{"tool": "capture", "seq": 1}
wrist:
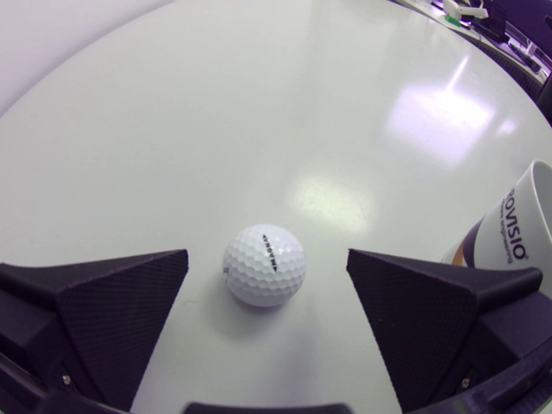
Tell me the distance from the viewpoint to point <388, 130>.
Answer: 230 mm
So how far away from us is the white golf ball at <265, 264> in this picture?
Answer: 116 mm
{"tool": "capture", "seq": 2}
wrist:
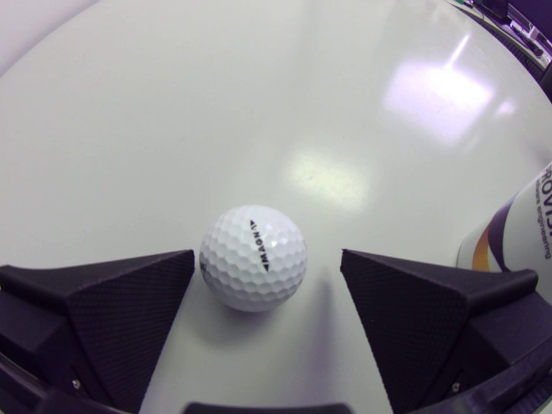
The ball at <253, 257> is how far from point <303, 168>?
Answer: 80 mm
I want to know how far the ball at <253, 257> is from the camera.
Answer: 87 mm
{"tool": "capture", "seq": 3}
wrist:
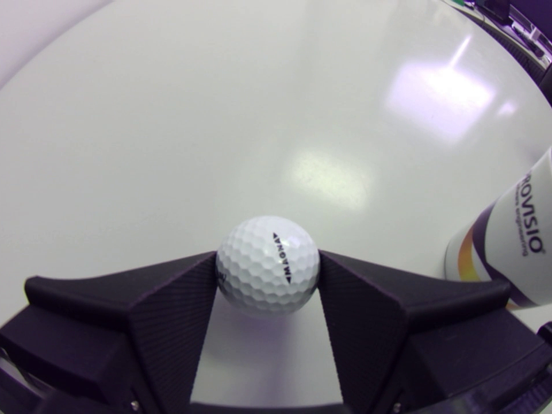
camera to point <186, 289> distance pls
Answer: 88 mm
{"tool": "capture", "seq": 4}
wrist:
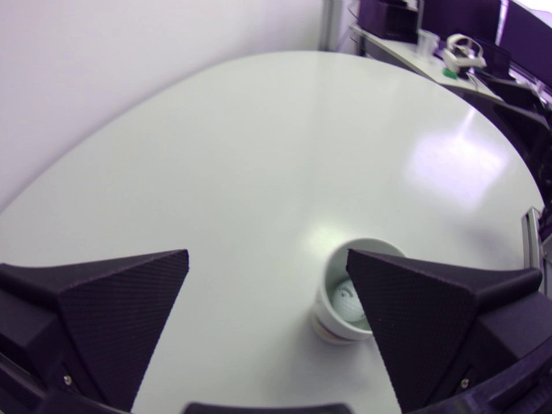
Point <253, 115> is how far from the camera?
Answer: 493 mm
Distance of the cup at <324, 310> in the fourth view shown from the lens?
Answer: 189 mm
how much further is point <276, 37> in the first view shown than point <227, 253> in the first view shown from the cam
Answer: 187 mm
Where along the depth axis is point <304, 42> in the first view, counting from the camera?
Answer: 309 mm
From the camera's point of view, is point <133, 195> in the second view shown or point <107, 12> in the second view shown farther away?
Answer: Point <107, 12> in the second view shown
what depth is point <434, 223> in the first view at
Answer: 182 mm
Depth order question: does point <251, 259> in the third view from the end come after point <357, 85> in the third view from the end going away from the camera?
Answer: Nope
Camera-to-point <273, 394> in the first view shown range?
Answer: 118 mm
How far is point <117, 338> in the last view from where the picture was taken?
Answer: 56 mm
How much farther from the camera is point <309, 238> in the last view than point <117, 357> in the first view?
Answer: 268 mm
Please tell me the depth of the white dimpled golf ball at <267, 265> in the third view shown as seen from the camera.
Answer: 110 mm
